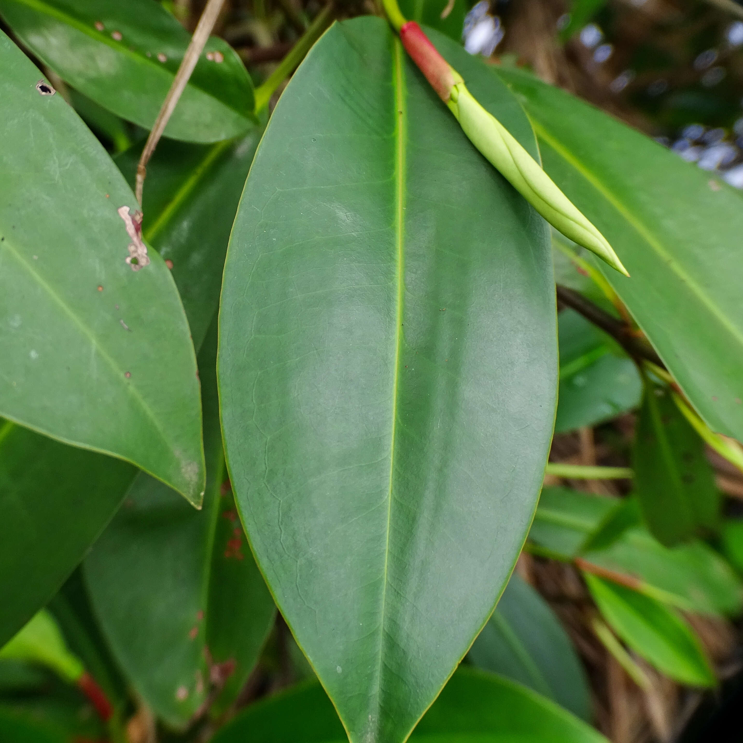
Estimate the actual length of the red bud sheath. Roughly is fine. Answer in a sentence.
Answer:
That's around 0.02 meters.
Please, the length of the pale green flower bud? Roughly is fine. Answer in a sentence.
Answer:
That's around 0.05 meters.
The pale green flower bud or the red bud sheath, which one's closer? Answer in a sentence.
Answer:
The pale green flower bud is the nearer one.
